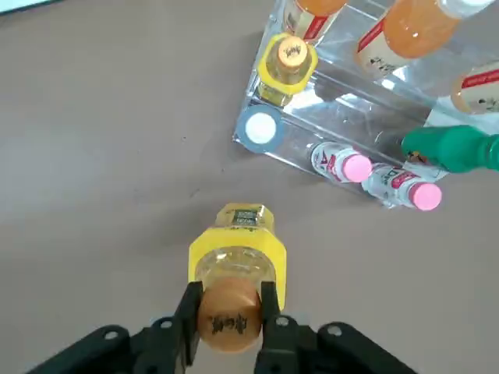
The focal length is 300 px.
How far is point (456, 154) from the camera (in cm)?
39.2
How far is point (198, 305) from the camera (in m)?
0.134
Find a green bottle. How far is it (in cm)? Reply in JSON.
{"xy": [454, 148], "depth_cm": 39.2}
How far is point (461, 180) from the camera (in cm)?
61.7
